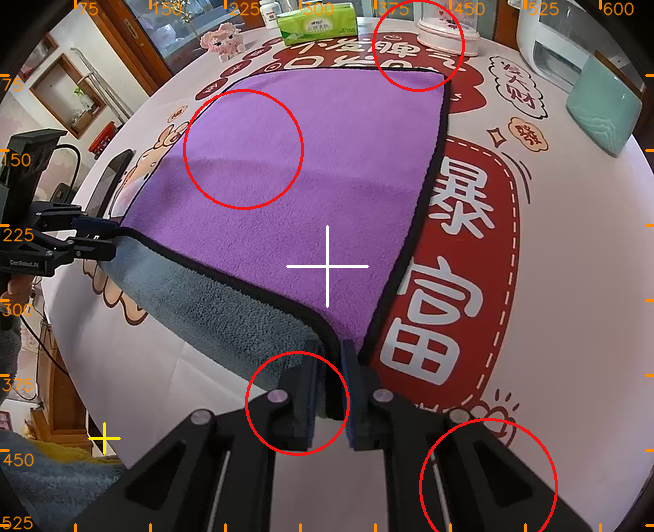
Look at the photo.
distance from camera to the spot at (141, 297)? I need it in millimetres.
Around 160 millimetres
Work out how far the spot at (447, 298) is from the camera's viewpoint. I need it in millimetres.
Around 134 millimetres
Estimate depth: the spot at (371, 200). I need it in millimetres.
Around 157 millimetres
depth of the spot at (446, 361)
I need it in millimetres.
Around 124 millimetres
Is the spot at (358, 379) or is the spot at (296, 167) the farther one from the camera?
The spot at (296, 167)
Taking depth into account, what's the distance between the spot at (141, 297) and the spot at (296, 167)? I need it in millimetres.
Around 162 millimetres
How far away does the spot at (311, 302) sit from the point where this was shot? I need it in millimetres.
Around 143 millimetres
